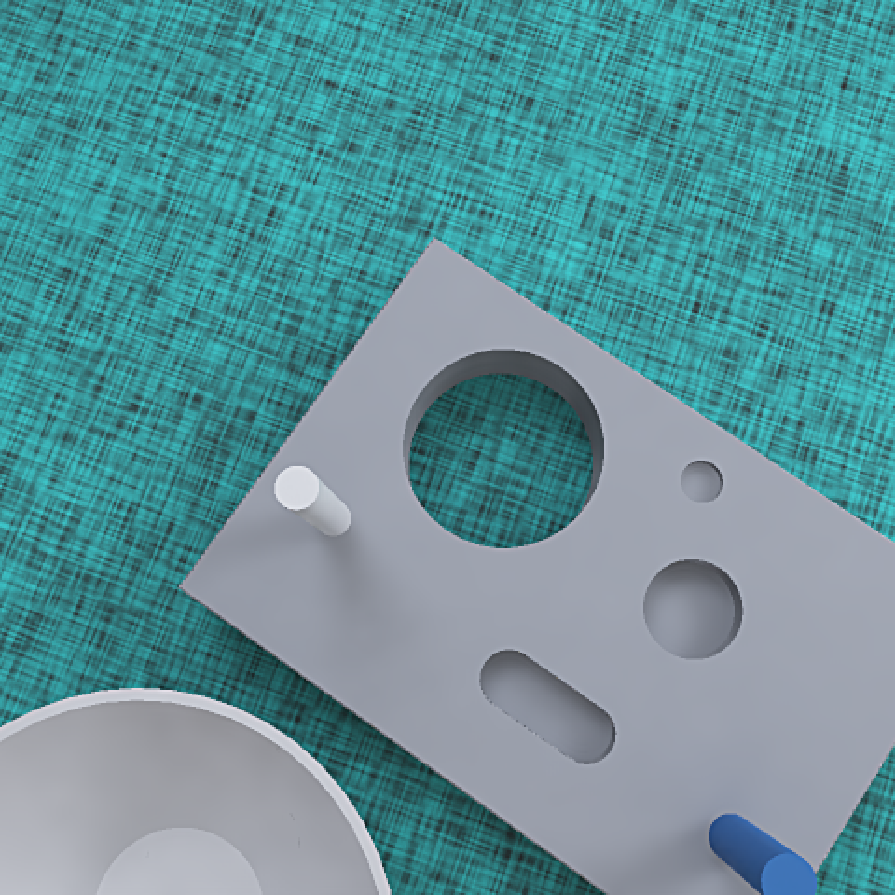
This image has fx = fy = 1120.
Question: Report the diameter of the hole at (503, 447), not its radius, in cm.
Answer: About 5.3 cm

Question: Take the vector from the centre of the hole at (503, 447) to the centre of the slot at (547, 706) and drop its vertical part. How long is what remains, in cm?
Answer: About 6.7 cm

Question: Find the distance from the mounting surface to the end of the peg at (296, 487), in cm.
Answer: About 6.2 cm

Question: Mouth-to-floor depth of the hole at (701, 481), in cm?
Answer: About 0.3 cm

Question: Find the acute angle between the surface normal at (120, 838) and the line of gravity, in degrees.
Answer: About 48 deg

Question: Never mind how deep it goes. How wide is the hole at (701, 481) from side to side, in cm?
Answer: About 1.1 cm

